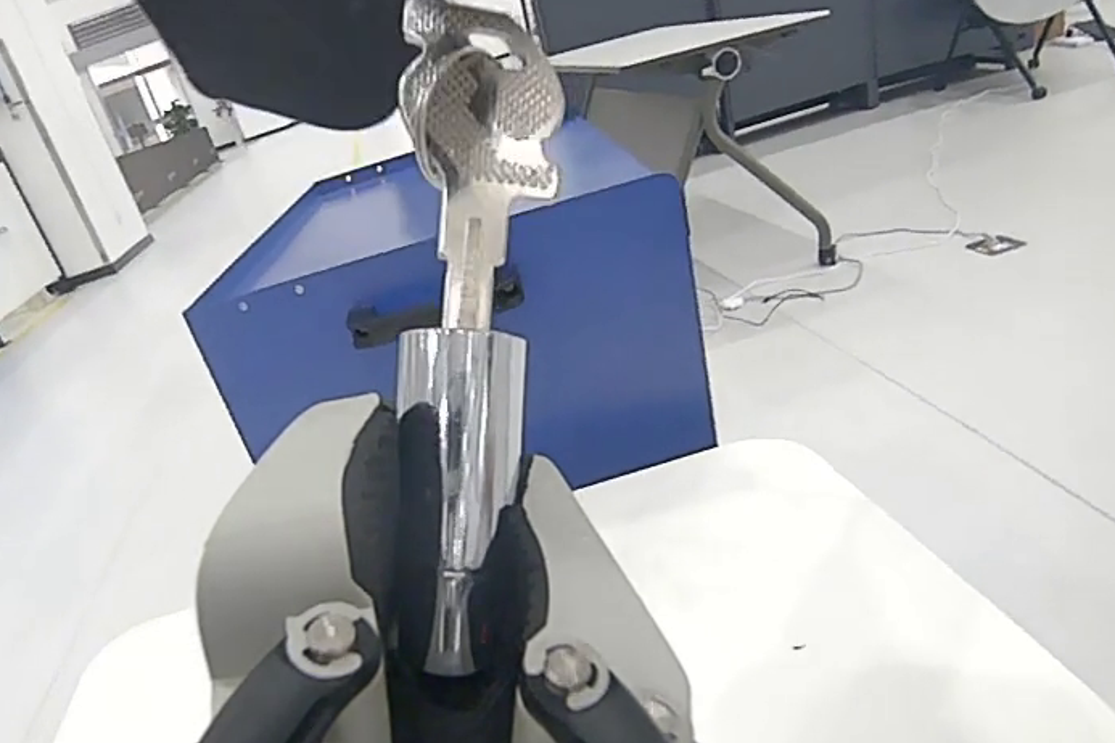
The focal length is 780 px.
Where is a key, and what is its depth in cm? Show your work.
Position in the image: (480, 111)
Edge pixels: (420, 164), (552, 164)
Span in pixels = 552 - 420 = 132 px
Actual span ≈ 2.0 cm
Depth = focal length * actual span / span in pixels = 780 * 2.0 / 132 = 11.8 cm
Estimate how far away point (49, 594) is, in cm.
201.6
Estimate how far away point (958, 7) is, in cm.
378.1
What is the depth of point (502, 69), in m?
0.112
